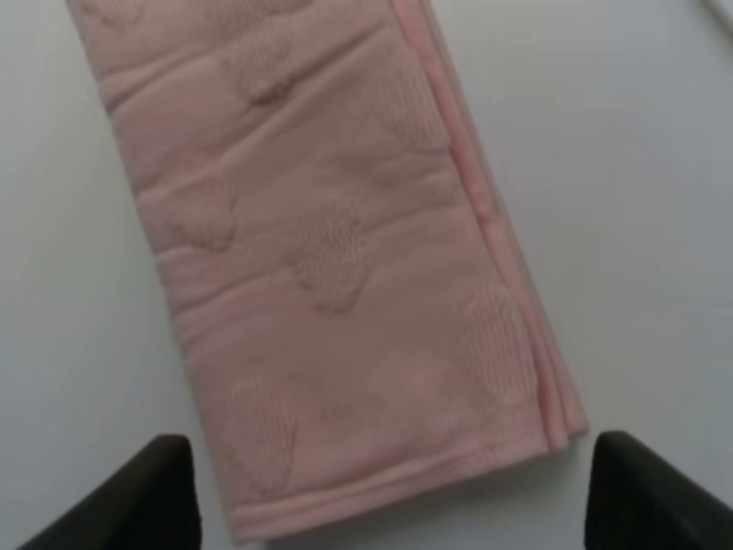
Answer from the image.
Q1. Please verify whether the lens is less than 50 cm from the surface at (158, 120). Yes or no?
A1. yes

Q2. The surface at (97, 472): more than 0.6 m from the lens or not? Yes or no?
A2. no

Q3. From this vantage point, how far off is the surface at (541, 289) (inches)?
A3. around 8.8 in

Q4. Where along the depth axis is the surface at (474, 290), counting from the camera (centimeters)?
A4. around 22.1 cm

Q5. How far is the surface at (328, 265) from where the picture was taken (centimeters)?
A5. around 23.5 cm

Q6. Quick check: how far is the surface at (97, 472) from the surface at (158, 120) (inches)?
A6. around 5.4 in

